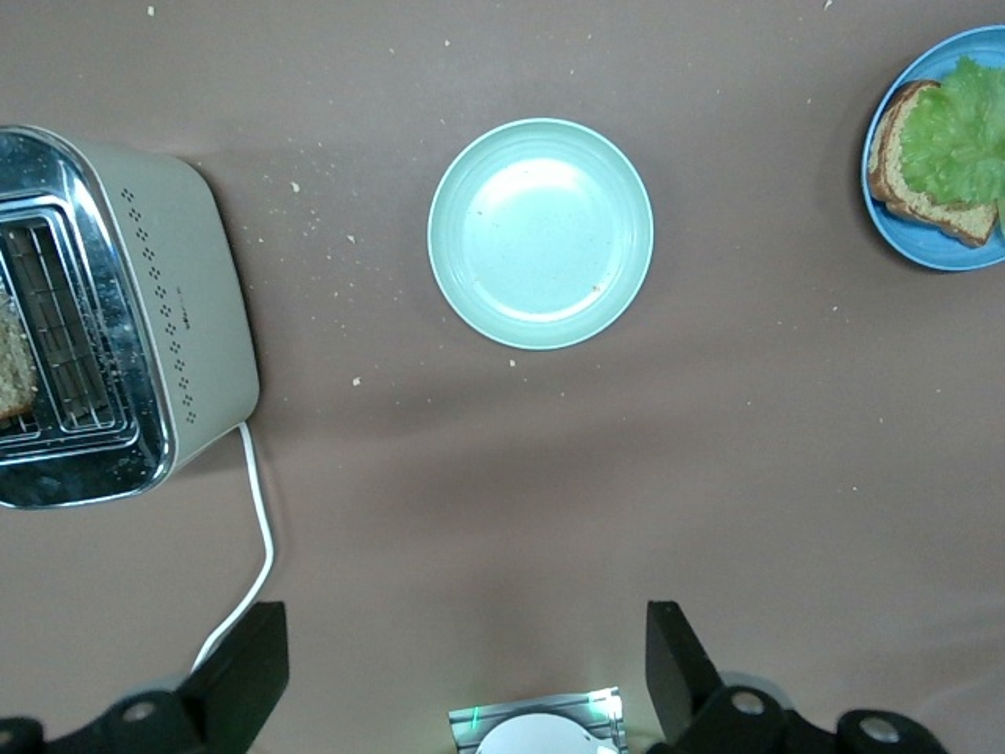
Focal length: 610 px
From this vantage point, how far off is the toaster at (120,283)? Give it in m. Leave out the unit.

0.385

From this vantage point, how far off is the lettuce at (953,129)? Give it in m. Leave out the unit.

0.502

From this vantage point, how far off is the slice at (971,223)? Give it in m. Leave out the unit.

0.529

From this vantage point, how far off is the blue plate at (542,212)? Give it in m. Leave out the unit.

0.545

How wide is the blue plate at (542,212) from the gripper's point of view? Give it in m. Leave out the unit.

0.197

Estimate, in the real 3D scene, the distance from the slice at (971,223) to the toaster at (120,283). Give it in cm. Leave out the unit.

67.4

